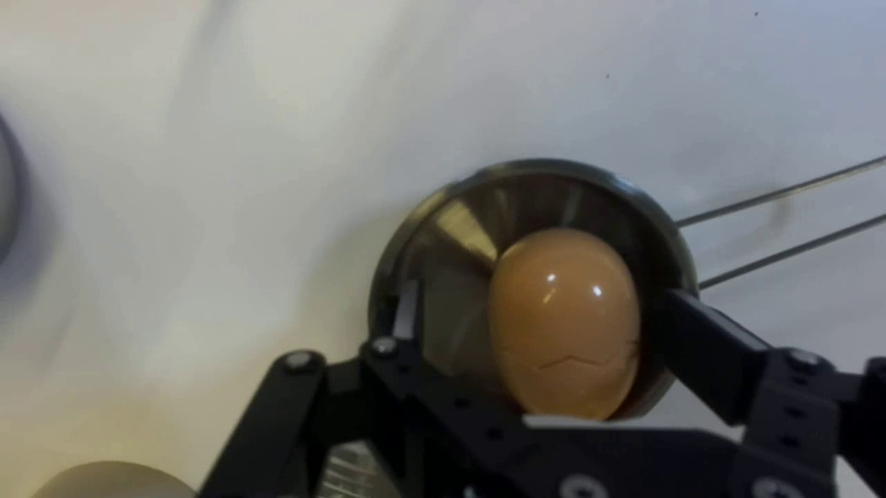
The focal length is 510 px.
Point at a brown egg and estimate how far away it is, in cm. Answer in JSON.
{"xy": [564, 305], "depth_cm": 14.8}
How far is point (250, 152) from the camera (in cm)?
16.4
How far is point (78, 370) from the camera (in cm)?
18.7
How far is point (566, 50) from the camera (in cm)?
15.5
